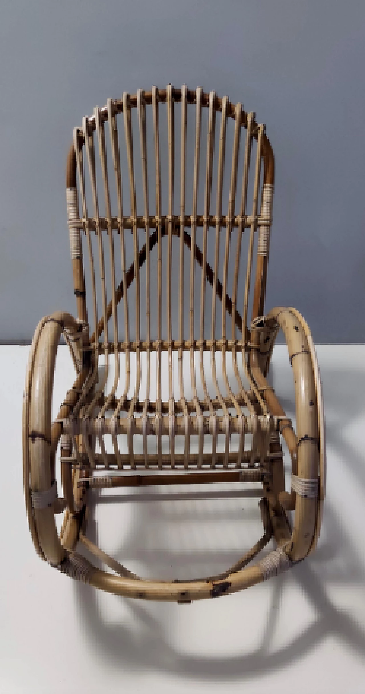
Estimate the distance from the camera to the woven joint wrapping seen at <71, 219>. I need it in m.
1.11
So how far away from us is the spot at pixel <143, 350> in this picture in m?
1.18
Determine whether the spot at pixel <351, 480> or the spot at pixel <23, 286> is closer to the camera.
spot at pixel <351, 480>
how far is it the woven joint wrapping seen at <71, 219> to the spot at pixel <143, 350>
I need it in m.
0.26
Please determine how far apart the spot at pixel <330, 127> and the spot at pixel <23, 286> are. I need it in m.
0.77
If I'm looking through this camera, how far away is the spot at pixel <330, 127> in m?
1.31
